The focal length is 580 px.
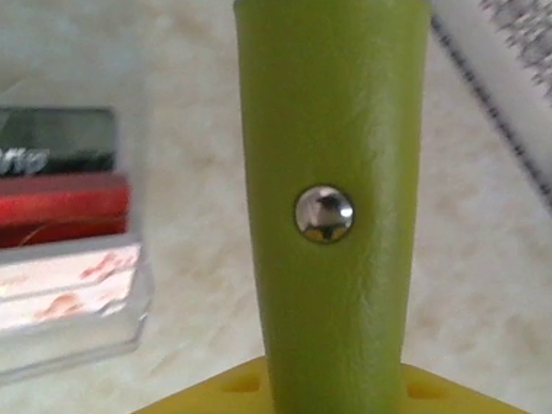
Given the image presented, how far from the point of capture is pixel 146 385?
337 mm

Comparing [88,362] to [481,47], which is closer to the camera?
[88,362]

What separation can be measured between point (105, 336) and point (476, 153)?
435mm

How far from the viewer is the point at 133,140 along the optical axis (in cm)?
40.6

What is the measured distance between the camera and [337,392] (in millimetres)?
61

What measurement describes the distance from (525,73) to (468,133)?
14.9cm

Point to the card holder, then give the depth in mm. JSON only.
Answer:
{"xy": [38, 347], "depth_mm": 320}

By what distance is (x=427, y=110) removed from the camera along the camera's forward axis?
0.602 metres

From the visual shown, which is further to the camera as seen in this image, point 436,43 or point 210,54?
point 436,43

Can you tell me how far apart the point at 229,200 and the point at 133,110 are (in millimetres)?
94

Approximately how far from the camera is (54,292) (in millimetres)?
302

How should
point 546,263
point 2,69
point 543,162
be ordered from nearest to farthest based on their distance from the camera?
point 2,69
point 546,263
point 543,162

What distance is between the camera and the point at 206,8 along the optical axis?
19.89 inches

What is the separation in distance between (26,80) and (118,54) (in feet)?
0.236

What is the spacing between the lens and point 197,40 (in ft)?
1.577

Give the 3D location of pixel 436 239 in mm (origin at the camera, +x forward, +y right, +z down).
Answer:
(513, 146, 30)

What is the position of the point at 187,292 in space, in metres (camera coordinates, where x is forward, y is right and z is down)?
(0.375, -0.056, 0.054)

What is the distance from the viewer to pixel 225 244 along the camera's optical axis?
15.91 inches
